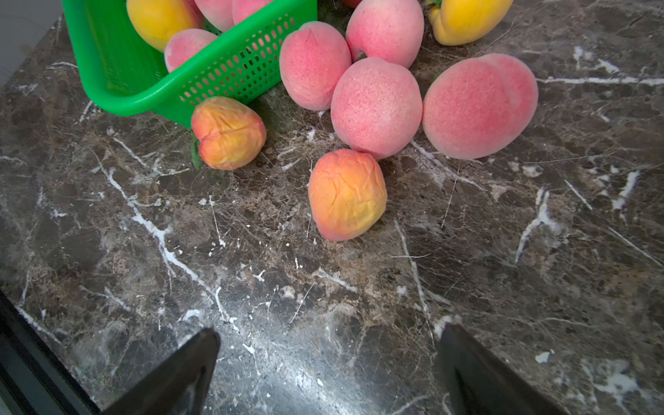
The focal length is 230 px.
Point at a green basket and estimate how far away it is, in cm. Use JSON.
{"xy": [130, 84], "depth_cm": 25.5}
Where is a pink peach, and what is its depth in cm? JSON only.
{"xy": [480, 100], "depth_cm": 16.9}
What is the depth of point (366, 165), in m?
0.180
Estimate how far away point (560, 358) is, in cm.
18.1
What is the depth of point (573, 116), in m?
0.225
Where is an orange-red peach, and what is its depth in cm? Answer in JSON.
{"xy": [347, 182], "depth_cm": 17.5}
